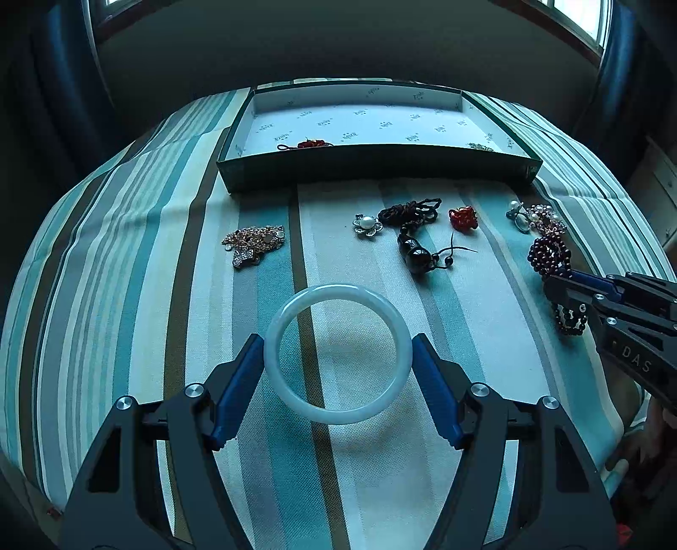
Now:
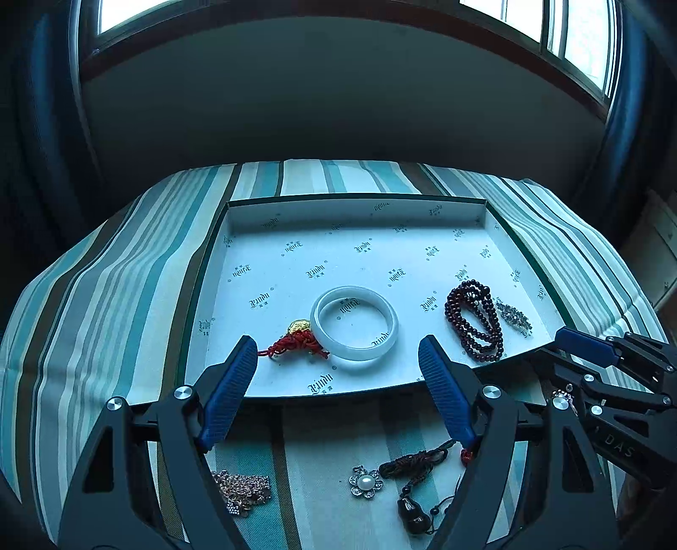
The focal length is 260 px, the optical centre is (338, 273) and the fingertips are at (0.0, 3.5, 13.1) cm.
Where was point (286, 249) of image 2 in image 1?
[300, 115]
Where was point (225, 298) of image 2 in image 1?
[254, 139]
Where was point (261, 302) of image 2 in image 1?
[282, 137]
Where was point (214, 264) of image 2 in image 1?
[245, 121]
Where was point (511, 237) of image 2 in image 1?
[485, 113]
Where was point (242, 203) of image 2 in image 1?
[265, 90]
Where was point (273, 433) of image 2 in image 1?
[290, 199]
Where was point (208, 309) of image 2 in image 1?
[241, 143]
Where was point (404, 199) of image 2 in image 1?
[392, 85]
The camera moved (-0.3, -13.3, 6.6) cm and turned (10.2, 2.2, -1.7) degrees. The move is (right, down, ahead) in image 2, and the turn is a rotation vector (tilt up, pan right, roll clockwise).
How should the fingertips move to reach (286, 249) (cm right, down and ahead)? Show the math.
Same point in image 1: (300, 115)
Lens distortion: too large to triangulate
Depth: about 26.5 cm
Right of the camera = (x - centre x) * depth / focal length = (286 - 338) * 26.5 / 260 = -5.3 cm
Down from the camera = (y - centre y) * depth / focal length = (249 - 273) * 26.5 / 260 = -2.4 cm
Offset = (right, down, depth) - fingertips = (-5.3, -2.4, 26.5) - (0.0, 3.5, 13.1) = (-5.3, -5.9, 13.4) cm
Between the fingers? no
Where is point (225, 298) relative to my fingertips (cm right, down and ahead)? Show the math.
Same point in image 1: (254, 139)
Lens distortion: too large to triangulate
Depth: about 21.8 cm
Right of the camera: about -10.2 cm
Down from the camera: about 2.3 cm
Offset = (right, down, depth) - fingertips = (-10.2, 2.3, 21.8) - (0.0, 3.5, 13.1) = (-10.2, -1.2, 8.7) cm
Between the fingers? no
